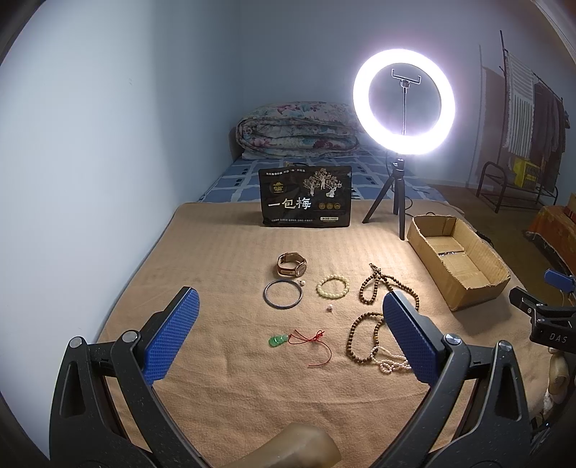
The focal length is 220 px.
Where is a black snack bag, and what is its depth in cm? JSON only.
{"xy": [297, 195], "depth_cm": 57.2}
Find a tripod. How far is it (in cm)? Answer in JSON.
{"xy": [396, 178], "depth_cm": 51.4}
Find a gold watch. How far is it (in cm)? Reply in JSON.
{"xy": [291, 257], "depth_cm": 47.1}
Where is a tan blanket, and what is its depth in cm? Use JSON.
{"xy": [230, 390], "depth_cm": 23.8}
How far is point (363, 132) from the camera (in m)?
1.157
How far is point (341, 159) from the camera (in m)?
1.209
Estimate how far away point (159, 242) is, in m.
0.531
